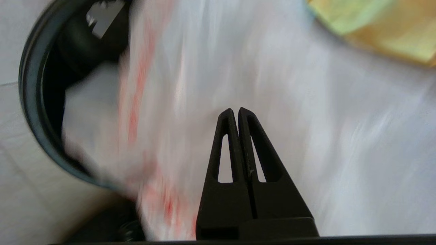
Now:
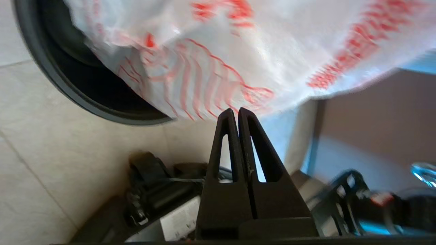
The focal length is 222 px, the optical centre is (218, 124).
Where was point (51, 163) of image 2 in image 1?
[49, 174]
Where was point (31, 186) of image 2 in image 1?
[26, 194]
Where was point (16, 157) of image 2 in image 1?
[13, 168]
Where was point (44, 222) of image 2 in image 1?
[36, 226]
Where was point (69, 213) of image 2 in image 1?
[61, 219]
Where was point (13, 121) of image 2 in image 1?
[13, 136]
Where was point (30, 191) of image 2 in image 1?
[24, 199]
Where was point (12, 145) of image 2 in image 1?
[11, 157]
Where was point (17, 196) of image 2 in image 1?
[11, 203]
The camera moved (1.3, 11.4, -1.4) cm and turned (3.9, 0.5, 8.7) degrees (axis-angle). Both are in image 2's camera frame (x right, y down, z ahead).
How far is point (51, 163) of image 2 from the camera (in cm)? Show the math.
Same point in image 1: (49, 174)
Lens distortion: small
Without the rotation = (49, 174) rotated by (-3.9, -0.5, -8.7) degrees = (53, 217)
Disparity in y = 217 - 163 = 54 px
Pixels from centre = 217 - 124 = 93 px
Depth = (focal length · move down - pixels from centre · move ahead) / disparity = (222 · 11.4 - 93 · (-1.4)) / 54 = (2530.8 - (-130.2)) / 54 = 2661 / 54 = 49.3 cm
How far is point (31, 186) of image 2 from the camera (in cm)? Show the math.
Same point in image 1: (26, 194)
Lens distortion: small
Without the rotation = (26, 194) rotated by (-3.9, -0.5, -8.7) degrees = (31, 241)
Disparity in y = 241 - 186 = 55 px
Pixels from centre = 241 - 124 = 117 px
Depth = (focal length · move down - pixels from centre · move ahead) / disparity = (222 · 11.4 - 117 · (-1.4)) / 55 = (2530.8 - (-163.8)) / 55 = 2694.6 / 55 = 49.0 cm
